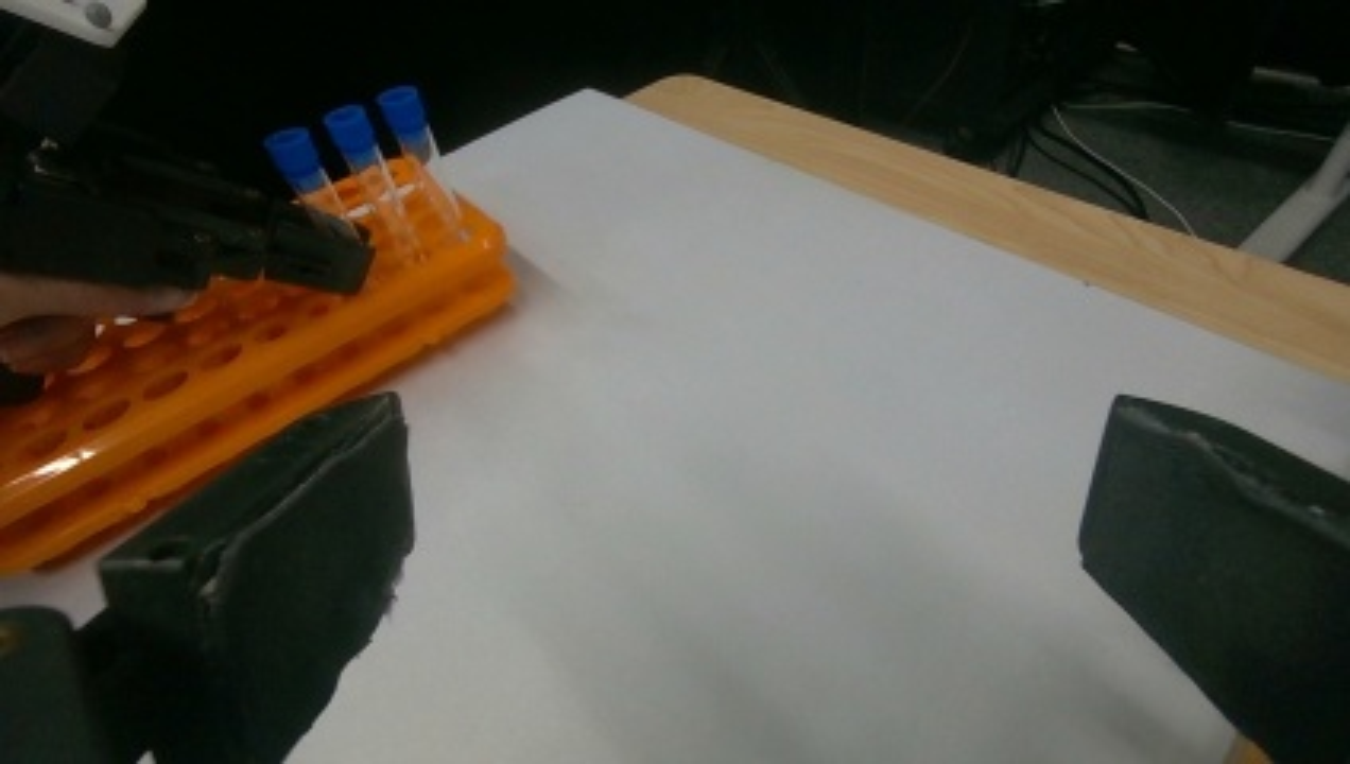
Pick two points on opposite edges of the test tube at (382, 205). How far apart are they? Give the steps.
True size ≈ 7.0 cm
Edge pixels: (342, 110), (405, 260)
Size in the image = √((405 − 342)² + (260 − 110)²) = 163 px
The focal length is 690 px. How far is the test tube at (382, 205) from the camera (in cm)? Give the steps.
Depth = focal length × true size / size in the image = 690 × 7.0 / 163 = 29.6 cm
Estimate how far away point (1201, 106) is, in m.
1.361
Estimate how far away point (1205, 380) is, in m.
0.276
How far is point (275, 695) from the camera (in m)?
0.062
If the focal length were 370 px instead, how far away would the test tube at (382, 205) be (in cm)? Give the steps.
Depth = focal length × true size / size in the image = 370 × 7.0 / 163 = 15.9 cm
